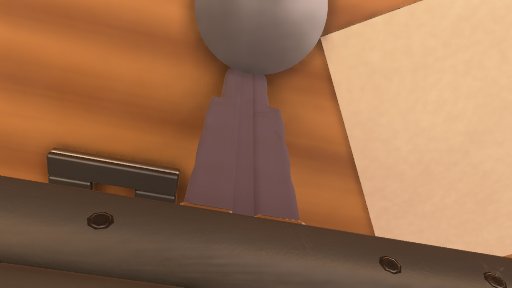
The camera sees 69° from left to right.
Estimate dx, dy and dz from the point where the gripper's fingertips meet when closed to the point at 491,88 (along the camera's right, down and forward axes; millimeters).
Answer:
(138, -1, 1)

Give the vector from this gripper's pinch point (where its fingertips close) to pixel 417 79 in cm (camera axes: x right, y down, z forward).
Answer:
(9.6, -0.6, -0.2)

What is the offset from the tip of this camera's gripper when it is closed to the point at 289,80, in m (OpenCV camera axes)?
(0.026, -0.005, 0.000)

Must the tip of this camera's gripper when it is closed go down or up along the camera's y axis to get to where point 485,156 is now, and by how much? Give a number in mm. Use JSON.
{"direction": "down", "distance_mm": 37}

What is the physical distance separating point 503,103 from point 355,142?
0.085 m

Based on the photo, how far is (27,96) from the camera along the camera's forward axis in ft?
0.687

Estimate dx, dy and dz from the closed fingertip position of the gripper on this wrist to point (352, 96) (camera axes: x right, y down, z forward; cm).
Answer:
(6.1, 0.3, 0.2)

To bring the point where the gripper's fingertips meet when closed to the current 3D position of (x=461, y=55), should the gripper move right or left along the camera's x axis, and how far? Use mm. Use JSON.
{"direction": "right", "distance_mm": 116}

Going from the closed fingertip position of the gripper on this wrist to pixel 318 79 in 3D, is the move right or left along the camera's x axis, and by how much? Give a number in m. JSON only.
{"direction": "right", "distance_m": 0.042}

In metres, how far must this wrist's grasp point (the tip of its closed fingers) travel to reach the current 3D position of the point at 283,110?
0.027

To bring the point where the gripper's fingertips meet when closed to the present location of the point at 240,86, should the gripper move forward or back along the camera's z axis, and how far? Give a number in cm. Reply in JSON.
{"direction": "back", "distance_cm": 3.0}

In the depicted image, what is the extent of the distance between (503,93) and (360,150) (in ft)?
0.274

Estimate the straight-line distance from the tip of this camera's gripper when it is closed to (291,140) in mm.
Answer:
44

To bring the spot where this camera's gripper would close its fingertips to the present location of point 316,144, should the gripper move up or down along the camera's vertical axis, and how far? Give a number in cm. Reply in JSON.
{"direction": "down", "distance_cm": 3.0}

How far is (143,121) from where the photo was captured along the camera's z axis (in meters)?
0.218

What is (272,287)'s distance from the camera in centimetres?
6.6

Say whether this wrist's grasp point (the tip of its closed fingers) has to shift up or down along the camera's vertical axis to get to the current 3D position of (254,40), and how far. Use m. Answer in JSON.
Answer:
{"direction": "up", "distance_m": 0.022}

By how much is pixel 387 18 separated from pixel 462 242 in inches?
6.86

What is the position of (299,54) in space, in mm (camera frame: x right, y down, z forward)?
(22, -46, 190)

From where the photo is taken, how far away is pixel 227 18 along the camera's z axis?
181 mm
